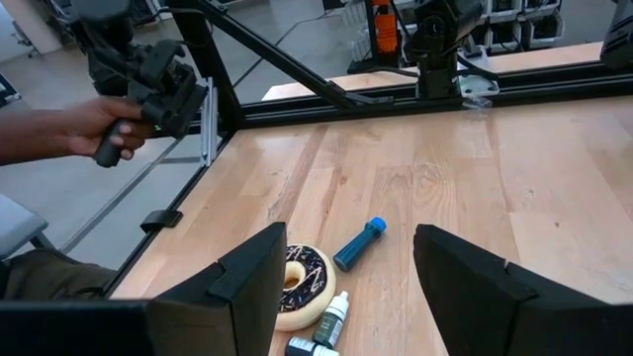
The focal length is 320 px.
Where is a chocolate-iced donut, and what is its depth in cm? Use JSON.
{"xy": [307, 297], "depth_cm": 26.6}
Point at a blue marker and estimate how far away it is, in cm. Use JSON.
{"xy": [346, 258], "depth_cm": 30.0}
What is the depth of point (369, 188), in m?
0.393
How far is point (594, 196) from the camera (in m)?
0.305
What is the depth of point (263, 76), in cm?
297.8
